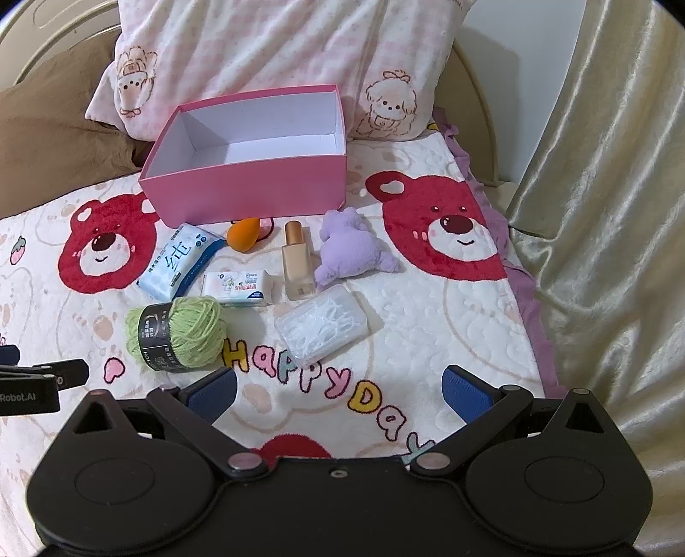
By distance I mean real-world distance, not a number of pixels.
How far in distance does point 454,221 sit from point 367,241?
0.441 ft

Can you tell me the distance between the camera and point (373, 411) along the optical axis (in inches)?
11.61

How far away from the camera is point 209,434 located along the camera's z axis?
66mm

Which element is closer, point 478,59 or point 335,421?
point 335,421

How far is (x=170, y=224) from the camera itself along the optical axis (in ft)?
1.310

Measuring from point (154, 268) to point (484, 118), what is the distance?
73.0cm

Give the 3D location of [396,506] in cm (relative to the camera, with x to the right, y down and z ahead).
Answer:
(1.0, 3.6, 4.6)

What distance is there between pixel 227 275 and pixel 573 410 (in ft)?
1.141

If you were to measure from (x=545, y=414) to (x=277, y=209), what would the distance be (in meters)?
0.392

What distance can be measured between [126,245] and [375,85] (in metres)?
0.478

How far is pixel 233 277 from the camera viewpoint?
0.348 m

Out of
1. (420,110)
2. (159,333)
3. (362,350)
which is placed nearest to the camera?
(159,333)

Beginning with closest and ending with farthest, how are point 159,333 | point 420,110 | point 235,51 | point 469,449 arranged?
point 469,449 < point 159,333 < point 235,51 < point 420,110

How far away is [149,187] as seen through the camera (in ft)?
1.088

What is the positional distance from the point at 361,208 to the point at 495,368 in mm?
263

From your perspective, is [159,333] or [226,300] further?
[226,300]

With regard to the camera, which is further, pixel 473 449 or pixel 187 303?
pixel 187 303

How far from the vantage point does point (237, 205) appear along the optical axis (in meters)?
0.394

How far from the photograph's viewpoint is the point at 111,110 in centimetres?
38.6

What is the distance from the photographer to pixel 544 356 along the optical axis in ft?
1.079

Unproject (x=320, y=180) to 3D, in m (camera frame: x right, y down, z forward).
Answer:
(-0.023, -0.147, 0.374)

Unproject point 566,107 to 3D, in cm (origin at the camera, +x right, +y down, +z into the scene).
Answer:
(47.8, -40.3, 44.9)

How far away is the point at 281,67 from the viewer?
43.3 centimetres
